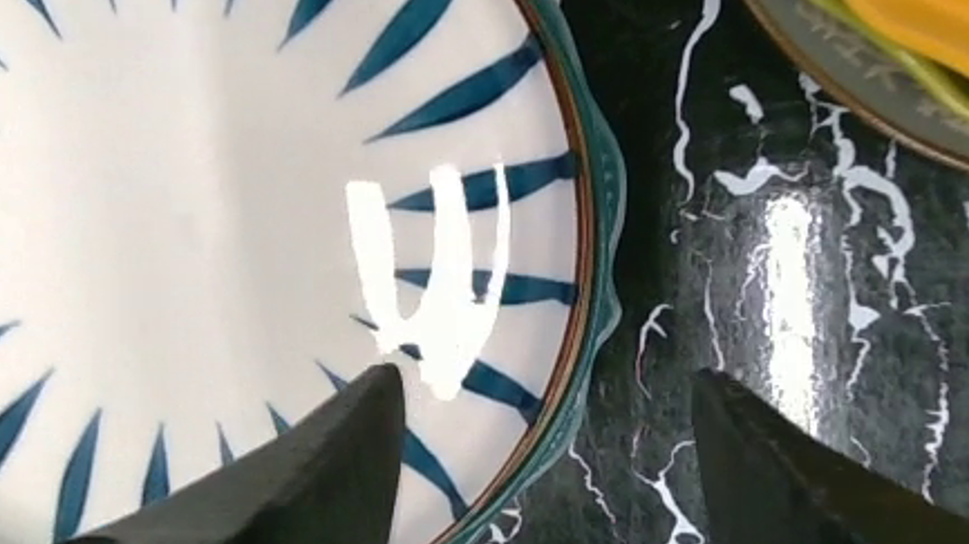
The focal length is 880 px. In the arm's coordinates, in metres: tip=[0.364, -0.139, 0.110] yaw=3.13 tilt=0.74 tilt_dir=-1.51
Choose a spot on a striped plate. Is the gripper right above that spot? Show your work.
Striped plate: at (213, 117)
Spot straight below the gripper: (573, 335)
Offset right in the picture: about -0.087 m
Offset up in the picture: about 0.050 m
Picture right, in the arm's axes = (cos(yaw), sin(yaw)) = (cos(3.13), sin(3.13)) = (-1.000, 0.012)
Picture up, in the arm's axes = (-sin(yaw), cos(yaw)) = (-0.012, -1.000)
Move = offset right * picture right + offset up * picture up = -0.087 * (-1.000, 0.012) + 0.050 * (-0.012, -1.000) = (0.086, -0.051) m
Target = tip + move = (0.364, -0.139) + (0.086, -0.051) = (0.450, -0.190) m
Distance to move = sqrt(0.086^2 + (-0.051)^2) = 0.100 m
Lined up (within 0.02 m)? 0.100 >= 0.02, so no
